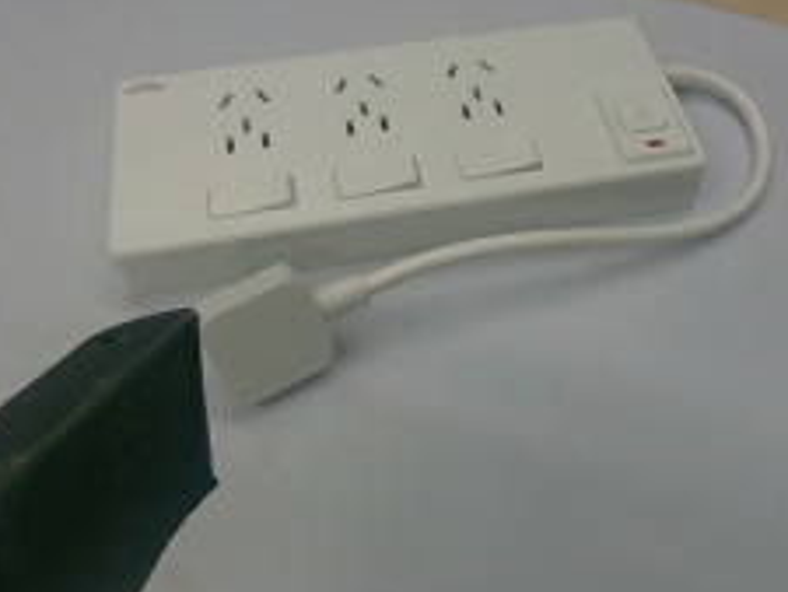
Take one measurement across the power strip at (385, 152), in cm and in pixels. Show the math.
True span ≈ 20.9 cm
Endpoints: (112, 187), (682, 114)
Span in pixels = √((682 − 112)² + (187 − 114)²) = 575 px
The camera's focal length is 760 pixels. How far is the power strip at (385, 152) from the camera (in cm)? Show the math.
Distance = focal length × true span / span in pixels = 760 × 20.9 / 575 = 27.6 cm
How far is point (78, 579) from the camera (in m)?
0.069
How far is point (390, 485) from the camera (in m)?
0.235
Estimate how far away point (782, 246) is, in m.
0.289
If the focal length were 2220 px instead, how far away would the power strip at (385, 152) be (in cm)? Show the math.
Distance = focal length × true span / span in pixels = 2220 × 20.9 / 575 = 80.7 cm
